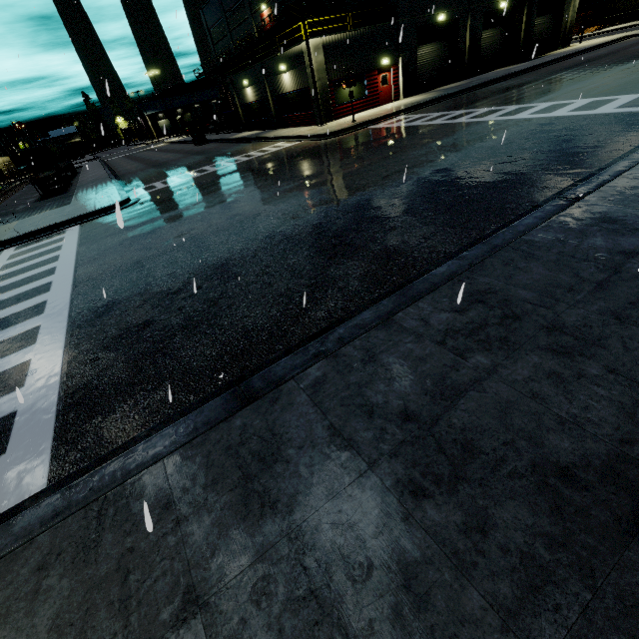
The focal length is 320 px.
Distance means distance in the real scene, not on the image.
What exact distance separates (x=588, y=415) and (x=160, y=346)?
5.08 meters

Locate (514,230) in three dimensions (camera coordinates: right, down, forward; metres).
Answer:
(2.96, -1.35, 4.84)

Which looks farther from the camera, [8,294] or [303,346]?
[8,294]

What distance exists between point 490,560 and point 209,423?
2419 millimetres

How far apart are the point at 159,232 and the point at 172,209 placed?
2.87m

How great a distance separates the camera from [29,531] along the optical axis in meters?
2.57

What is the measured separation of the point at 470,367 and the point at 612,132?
10163 millimetres

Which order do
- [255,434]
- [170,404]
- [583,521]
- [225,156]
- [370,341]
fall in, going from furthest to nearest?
1. [225,156]
2. [170,404]
3. [370,341]
4. [255,434]
5. [583,521]

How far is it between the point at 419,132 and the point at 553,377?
1504 centimetres

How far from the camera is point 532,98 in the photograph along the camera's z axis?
15375 millimetres

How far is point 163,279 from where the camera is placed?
6.99 m

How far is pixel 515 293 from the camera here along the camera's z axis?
370 cm

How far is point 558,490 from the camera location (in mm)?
2051

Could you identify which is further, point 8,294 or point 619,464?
point 8,294

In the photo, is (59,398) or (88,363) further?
(88,363)

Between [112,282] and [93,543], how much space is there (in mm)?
6519

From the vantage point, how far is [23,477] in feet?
11.1

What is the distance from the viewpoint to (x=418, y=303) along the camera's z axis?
3.94m

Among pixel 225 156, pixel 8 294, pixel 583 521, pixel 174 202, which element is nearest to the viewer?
pixel 583 521

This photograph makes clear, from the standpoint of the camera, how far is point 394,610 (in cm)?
176

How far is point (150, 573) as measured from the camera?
7.10 feet

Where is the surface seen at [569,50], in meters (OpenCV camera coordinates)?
(24.02, -25.84, 30.69)

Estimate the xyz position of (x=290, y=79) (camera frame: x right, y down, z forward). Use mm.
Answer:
(-2299, -18742, 24938)
